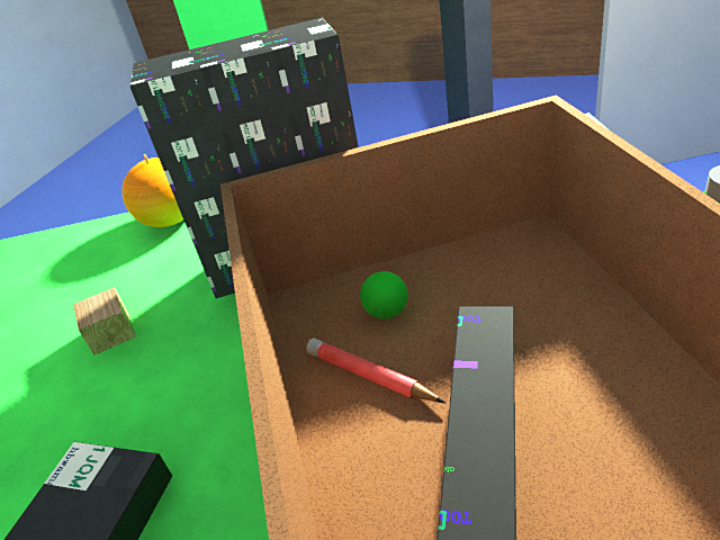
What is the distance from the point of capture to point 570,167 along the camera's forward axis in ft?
1.704

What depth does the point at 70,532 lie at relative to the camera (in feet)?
1.203

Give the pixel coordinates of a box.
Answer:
(242,120)

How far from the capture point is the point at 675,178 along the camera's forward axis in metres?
0.398

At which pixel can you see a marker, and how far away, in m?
(370, 370), 0.449 m

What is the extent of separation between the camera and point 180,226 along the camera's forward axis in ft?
2.269

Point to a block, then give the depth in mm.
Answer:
[104,321], 525 mm

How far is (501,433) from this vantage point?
1.145 feet

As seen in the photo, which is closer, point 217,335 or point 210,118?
point 210,118

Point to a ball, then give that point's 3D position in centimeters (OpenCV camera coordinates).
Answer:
(384, 295), at (1.9, 2.0, 48.3)

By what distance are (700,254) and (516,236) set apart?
0.645ft

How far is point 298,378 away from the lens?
0.471 meters

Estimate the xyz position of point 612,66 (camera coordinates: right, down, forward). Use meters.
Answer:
(0.848, -0.682, 2.020)

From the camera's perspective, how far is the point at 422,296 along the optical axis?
0.524 metres

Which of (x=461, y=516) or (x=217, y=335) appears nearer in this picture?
(x=461, y=516)

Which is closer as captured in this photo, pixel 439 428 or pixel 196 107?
pixel 439 428

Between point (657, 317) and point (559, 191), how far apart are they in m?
0.152

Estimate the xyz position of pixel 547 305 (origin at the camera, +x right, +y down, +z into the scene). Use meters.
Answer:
(0.153, 0.029, 0.490)

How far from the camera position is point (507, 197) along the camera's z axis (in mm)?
566

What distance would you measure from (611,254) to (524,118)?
0.138m

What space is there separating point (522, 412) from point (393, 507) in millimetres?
111
